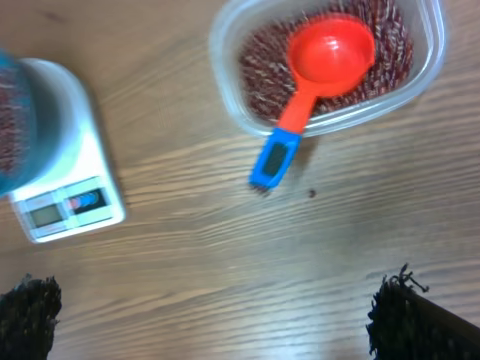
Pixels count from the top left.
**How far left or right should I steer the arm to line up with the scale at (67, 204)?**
0.193 m left

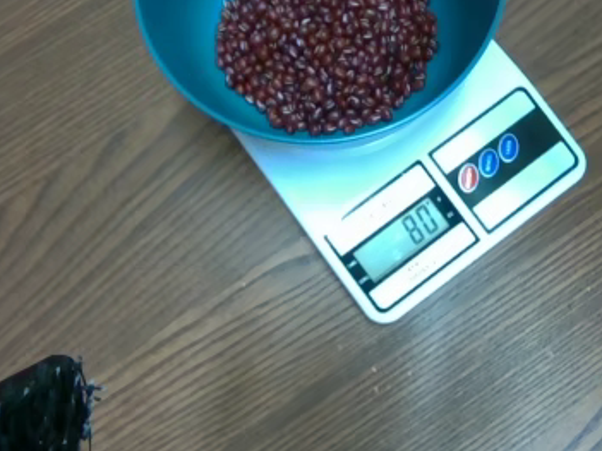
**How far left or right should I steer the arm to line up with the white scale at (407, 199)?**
0.028 m right

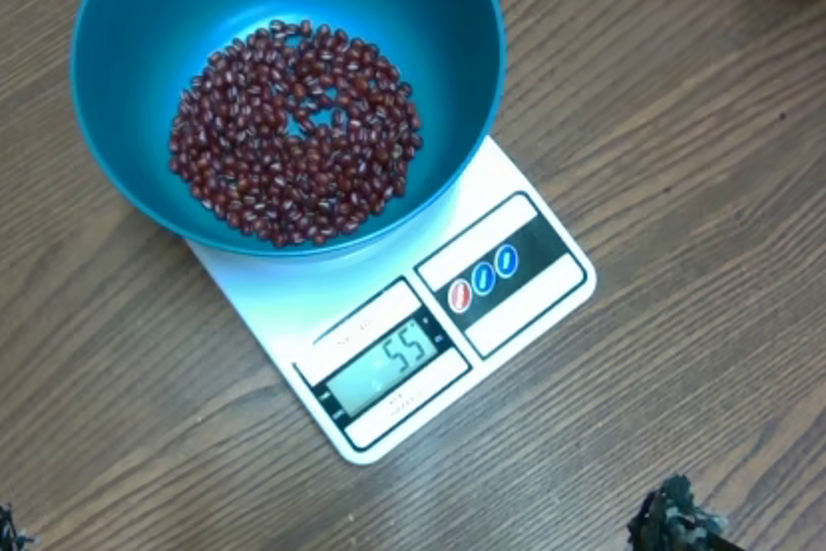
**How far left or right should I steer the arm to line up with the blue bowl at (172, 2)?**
0.071 m left

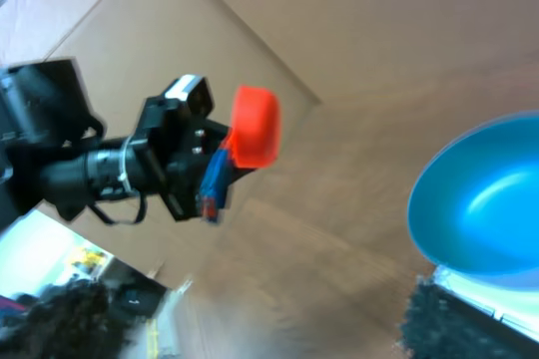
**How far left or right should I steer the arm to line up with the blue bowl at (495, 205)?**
0.247 m right

